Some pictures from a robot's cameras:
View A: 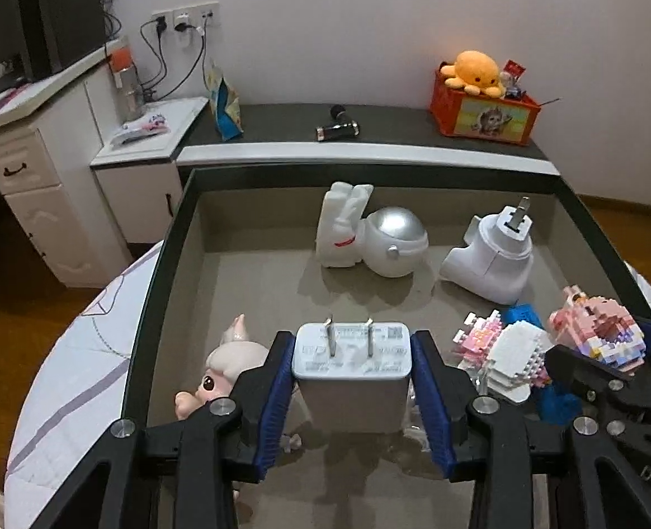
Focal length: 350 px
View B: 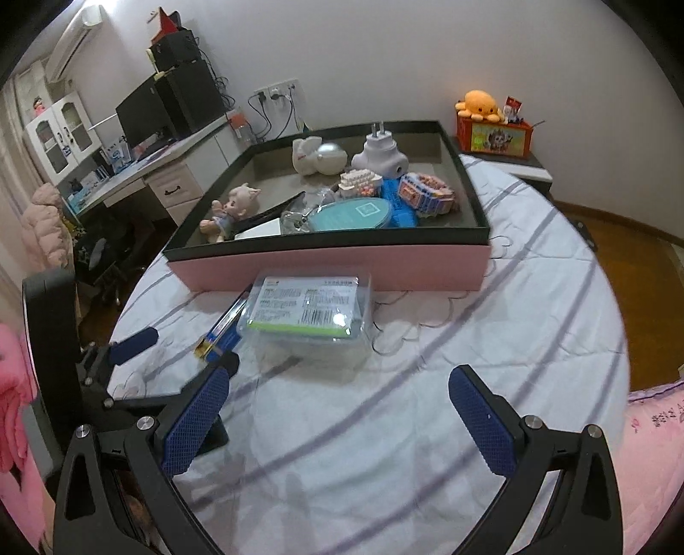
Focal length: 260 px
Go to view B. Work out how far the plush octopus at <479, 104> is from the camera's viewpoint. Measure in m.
0.72
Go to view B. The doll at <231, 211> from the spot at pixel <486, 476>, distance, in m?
0.32
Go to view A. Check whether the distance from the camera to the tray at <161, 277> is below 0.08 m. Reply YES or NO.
NO.
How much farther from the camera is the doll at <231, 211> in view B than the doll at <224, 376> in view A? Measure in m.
0.13
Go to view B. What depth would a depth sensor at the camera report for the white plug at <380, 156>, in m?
0.26
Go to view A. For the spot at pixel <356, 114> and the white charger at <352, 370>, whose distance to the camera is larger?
spot at pixel <356, 114>
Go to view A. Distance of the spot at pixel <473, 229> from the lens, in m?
0.21
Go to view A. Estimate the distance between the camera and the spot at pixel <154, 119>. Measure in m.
0.93
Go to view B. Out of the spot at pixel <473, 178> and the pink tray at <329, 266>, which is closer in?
pink tray at <329, 266>
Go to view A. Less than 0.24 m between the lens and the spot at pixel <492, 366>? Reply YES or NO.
YES.
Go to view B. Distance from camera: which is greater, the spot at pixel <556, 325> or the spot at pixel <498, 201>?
spot at pixel <498, 201>
